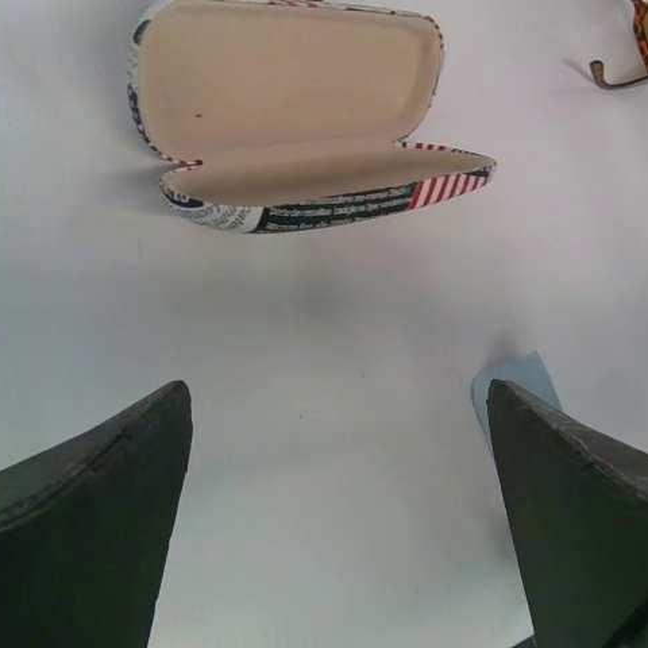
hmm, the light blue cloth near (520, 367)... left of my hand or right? right
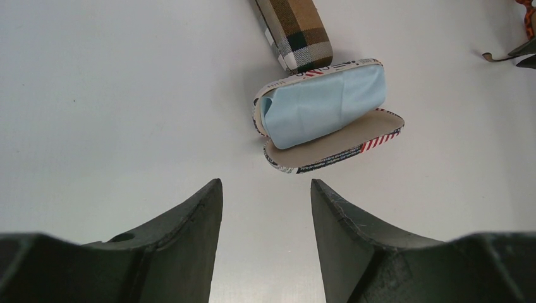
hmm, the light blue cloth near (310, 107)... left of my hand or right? right
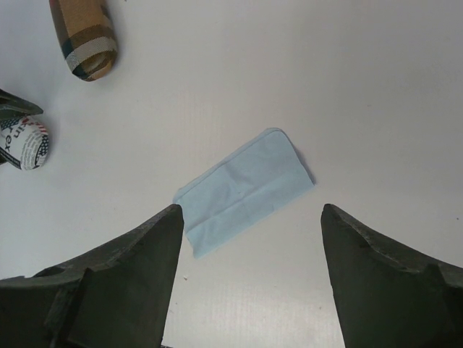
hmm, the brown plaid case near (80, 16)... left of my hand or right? left
